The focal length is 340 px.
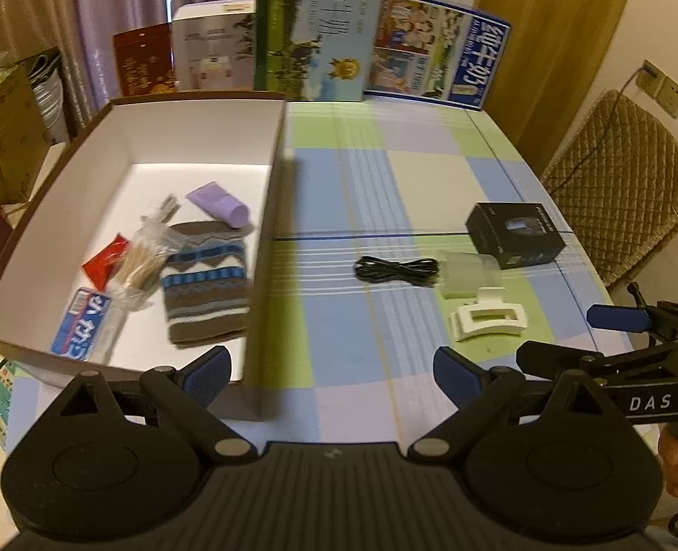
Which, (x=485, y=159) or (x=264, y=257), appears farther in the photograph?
(x=485, y=159)

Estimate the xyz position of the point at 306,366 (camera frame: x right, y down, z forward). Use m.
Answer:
(-0.030, 0.084, 0.302)

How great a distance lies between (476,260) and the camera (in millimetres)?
370

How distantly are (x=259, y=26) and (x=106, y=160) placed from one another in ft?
1.014

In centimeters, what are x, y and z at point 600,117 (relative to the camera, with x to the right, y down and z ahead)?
(73.3, -43.2, 65.5)

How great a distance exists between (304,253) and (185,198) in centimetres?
17.6

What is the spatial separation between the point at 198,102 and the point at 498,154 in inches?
20.21

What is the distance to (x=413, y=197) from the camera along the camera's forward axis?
45.2 centimetres

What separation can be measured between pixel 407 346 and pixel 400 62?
1.737ft

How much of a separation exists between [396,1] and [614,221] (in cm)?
76.0

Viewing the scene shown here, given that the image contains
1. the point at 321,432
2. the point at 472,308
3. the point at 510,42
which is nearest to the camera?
the point at 321,432

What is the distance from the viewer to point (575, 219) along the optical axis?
2.683ft

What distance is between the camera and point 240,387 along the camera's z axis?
176 millimetres

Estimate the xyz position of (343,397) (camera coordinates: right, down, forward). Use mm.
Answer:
(4, 109, 289)

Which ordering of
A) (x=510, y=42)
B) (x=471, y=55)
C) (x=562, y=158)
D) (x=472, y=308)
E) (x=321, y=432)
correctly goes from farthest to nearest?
(x=562, y=158)
(x=510, y=42)
(x=471, y=55)
(x=472, y=308)
(x=321, y=432)

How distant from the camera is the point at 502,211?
397mm

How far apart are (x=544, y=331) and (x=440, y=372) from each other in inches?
12.20

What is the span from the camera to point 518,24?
545 millimetres

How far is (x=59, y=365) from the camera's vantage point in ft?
0.547

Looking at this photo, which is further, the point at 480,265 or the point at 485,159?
the point at 485,159

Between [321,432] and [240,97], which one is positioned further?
[240,97]

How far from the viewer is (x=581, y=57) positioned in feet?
2.028

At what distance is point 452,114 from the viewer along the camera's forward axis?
61.5 cm
